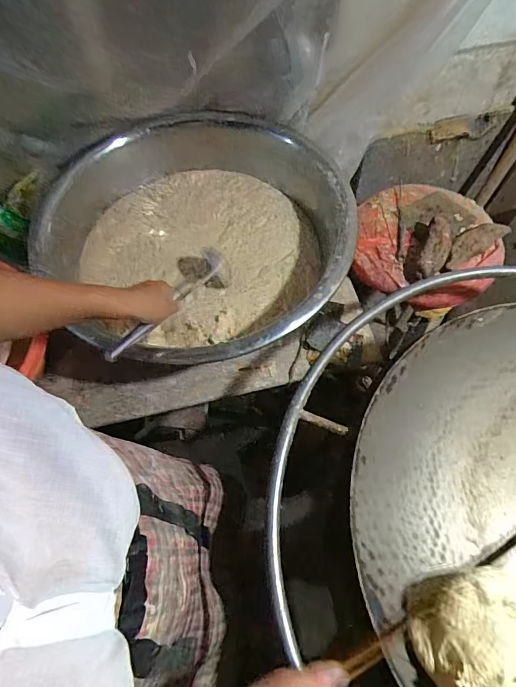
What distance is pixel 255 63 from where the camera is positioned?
0.826 m

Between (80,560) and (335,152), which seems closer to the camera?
(80,560)

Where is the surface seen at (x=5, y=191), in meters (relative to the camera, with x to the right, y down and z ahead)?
(-0.557, -0.335, 0.935)

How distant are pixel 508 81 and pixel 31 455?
1.236m

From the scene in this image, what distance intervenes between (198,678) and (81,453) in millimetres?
552

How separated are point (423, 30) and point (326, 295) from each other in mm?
510

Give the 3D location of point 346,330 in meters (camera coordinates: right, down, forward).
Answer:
(0.138, -0.020, 0.659)

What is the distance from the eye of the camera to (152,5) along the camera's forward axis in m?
0.692

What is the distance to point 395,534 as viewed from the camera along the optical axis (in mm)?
503

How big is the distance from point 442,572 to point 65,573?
413 millimetres

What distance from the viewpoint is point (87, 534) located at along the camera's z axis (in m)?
0.271

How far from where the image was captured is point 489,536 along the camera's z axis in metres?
0.495

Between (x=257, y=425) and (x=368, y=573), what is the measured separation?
0.840 metres

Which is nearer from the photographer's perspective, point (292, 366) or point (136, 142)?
point (292, 366)

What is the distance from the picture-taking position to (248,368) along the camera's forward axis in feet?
2.745

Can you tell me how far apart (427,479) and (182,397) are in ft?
1.502

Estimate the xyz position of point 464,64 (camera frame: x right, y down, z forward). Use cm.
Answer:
(45.5, -61.5, 93.1)

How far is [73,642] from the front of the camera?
26.0cm

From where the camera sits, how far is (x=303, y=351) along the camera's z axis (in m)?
0.852

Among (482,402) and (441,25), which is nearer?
(482,402)

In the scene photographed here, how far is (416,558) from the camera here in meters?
0.490

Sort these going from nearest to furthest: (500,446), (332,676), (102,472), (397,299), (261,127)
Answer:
(102,472) < (332,676) < (500,446) < (397,299) < (261,127)

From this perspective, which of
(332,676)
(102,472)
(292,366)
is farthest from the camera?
(292,366)
